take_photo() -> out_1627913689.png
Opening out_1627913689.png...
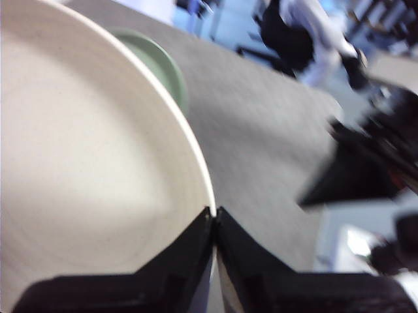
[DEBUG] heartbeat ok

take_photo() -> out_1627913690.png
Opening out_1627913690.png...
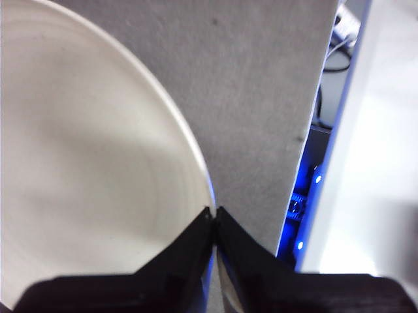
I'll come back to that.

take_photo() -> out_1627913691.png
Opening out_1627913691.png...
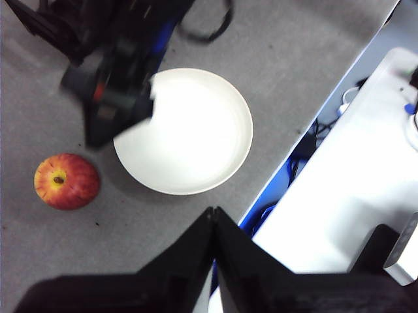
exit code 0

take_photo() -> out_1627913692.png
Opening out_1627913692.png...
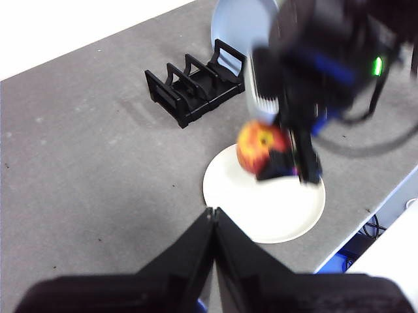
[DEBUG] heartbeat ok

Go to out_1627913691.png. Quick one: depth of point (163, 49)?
Point (163, 49) has a depth from the camera of 280 millimeters.
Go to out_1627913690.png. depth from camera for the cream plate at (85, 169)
The cream plate at (85, 169) is at a depth of 153 millimeters.
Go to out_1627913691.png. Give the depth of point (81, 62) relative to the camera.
Point (81, 62) lies at roughly 488 millimeters from the camera.
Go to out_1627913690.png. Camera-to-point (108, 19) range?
Measured from the camera, point (108, 19) is 350 millimeters away.
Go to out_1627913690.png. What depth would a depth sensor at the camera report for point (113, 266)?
In camera coordinates, point (113, 266) has a depth of 161 millimeters.
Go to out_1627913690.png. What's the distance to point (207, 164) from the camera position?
Measured from the camera, point (207, 164) is 328 millimeters away.
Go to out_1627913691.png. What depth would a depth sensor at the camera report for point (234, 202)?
Looking through the camera, point (234, 202) is about 416 millimeters away.
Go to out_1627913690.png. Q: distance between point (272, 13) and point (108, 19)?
Measured in 3D, the distance from point (272, 13) to point (108, 19) is 190 millimeters.
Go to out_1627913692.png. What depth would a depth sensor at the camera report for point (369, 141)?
The distance from the camera to point (369, 141) is 571 millimeters.
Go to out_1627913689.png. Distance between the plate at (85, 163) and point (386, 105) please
The actual distance between the plate at (85, 163) and point (386, 105) is close to 247 millimeters.
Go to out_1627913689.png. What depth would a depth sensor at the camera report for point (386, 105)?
Along the camera's viewing axis, point (386, 105) is 261 millimeters out.
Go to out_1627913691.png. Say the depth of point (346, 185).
The distance between the lens and point (346, 185) is 422 millimeters.
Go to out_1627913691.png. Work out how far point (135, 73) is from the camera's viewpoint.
The camera's distance to point (135, 73) comes out to 272 millimeters.
